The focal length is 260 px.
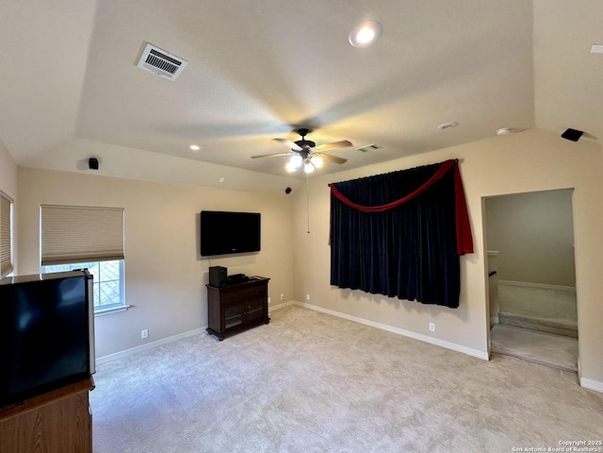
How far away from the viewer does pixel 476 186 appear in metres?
3.40

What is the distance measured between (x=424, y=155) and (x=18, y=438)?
4.77 m

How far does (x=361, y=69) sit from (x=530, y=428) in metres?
3.19

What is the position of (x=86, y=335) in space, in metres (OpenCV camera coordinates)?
(-1.49, 0.75, 1.78)

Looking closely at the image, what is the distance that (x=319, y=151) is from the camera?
112 inches

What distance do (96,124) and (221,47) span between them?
5.94 feet

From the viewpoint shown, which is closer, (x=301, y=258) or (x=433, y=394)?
(x=433, y=394)

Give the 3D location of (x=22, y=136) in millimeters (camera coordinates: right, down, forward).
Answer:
(-2469, -795, 2270)

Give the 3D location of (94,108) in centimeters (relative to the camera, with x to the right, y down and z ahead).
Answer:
(-176, -100, 218)

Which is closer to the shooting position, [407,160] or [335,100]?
[335,100]

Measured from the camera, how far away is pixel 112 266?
141 inches

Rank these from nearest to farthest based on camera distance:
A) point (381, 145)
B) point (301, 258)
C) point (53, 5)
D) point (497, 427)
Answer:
point (53, 5), point (497, 427), point (381, 145), point (301, 258)

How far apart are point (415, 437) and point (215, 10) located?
3.21 m

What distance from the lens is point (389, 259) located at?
4141 millimetres

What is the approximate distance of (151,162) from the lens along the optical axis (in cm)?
354

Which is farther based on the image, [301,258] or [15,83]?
[301,258]

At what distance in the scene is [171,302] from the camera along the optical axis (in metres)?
4.03

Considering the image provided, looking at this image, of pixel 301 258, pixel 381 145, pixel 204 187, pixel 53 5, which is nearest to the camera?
pixel 53 5

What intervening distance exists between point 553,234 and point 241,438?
794cm

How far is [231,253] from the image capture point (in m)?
4.76

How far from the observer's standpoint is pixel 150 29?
136cm

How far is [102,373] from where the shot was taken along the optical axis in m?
3.12

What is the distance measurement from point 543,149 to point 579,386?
2.56 m
